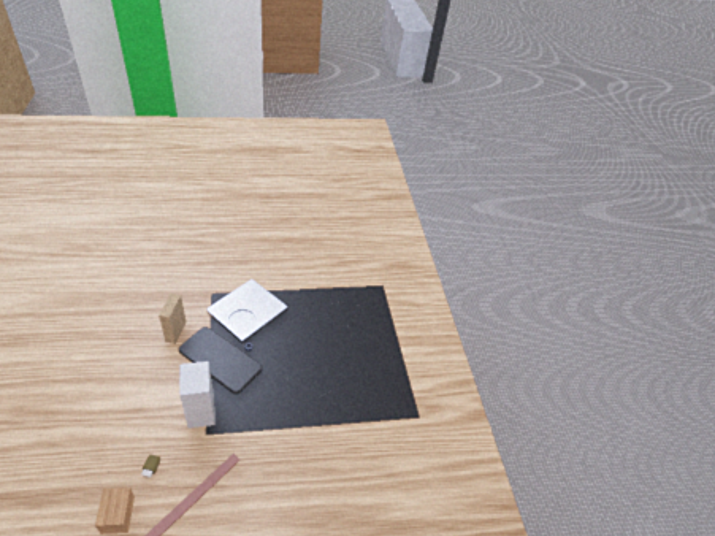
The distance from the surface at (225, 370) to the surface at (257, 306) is 15 cm.
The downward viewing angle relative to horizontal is 44 degrees.
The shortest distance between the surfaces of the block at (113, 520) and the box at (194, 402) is 12 cm.
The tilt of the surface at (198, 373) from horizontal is 1 degree.
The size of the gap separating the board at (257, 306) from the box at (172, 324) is 4 cm.
